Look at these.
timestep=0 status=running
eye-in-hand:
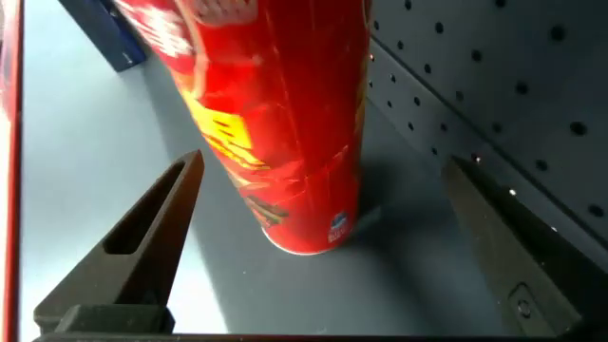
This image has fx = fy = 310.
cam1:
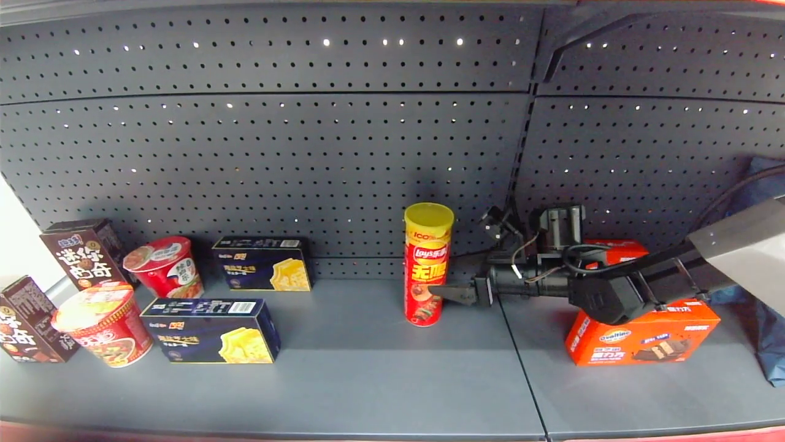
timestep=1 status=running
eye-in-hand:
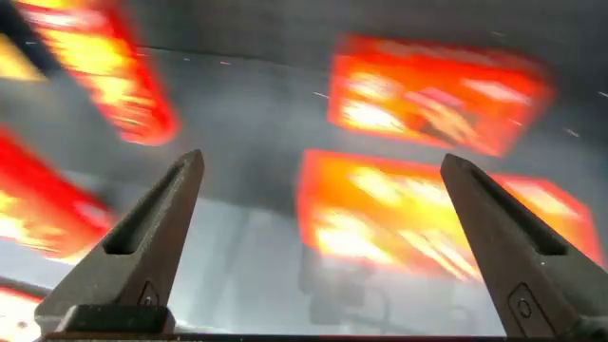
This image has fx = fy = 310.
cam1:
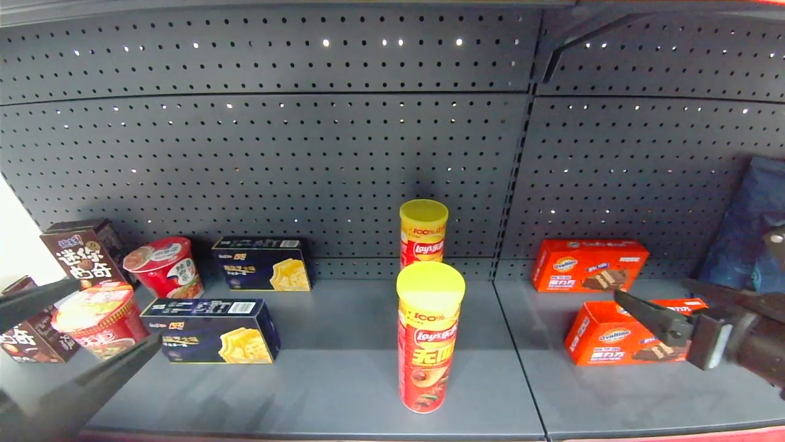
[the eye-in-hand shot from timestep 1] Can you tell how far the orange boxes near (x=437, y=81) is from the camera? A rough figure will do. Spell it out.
three hundred twenty millimetres
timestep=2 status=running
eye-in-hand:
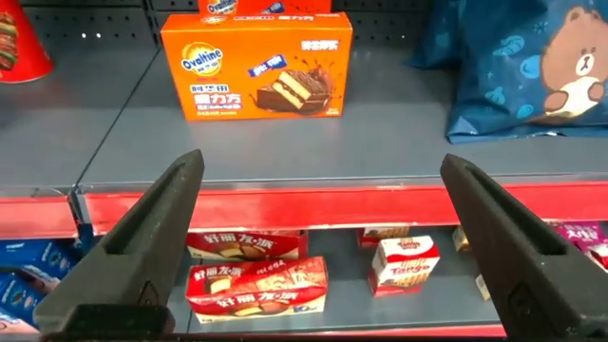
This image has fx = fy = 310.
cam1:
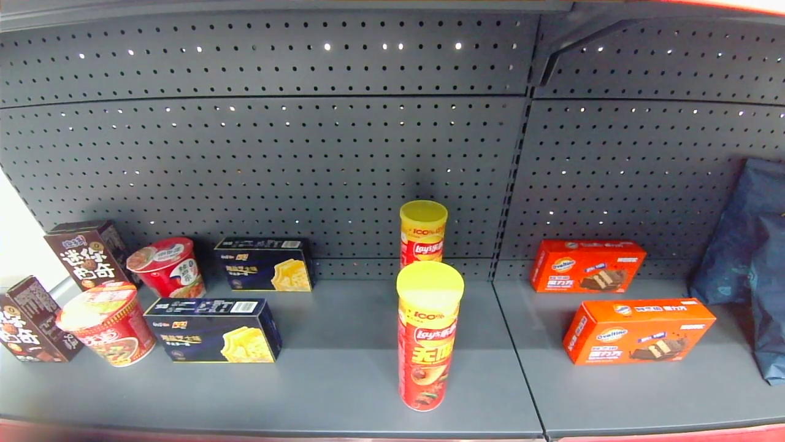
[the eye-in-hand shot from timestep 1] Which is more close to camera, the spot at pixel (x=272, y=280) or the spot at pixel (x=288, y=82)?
the spot at pixel (x=272, y=280)
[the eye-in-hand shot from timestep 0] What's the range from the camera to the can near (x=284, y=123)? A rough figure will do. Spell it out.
ninety-nine millimetres
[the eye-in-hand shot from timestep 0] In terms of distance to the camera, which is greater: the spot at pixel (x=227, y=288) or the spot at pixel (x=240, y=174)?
the spot at pixel (x=227, y=288)
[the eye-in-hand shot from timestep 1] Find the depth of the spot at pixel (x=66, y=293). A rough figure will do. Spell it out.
sixty-five millimetres
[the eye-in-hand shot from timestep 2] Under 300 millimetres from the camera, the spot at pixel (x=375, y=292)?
no
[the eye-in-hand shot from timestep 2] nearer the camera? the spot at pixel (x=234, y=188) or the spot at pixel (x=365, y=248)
the spot at pixel (x=234, y=188)
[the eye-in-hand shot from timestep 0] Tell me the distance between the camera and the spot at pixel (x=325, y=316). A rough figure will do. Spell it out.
one hundred ninety-three millimetres
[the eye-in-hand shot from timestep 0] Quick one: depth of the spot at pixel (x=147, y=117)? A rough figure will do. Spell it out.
three hundred two millimetres
